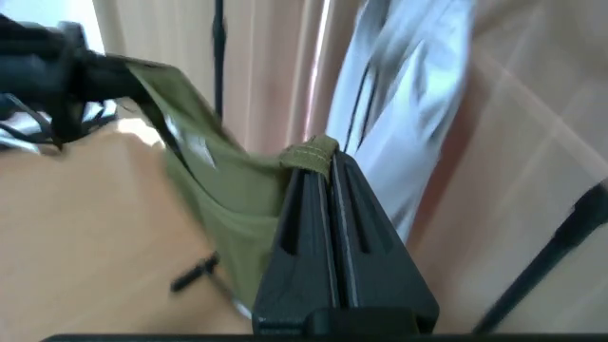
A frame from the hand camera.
The surface at column 439, row 112 appears at a camera distance of 29.8 cm.
The camera sees the surface at column 435, row 78 at a depth of 29.0 cm.
Measured point to point, the surface at column 439, row 112 and the surface at column 435, row 78 are 3.3 cm apart.
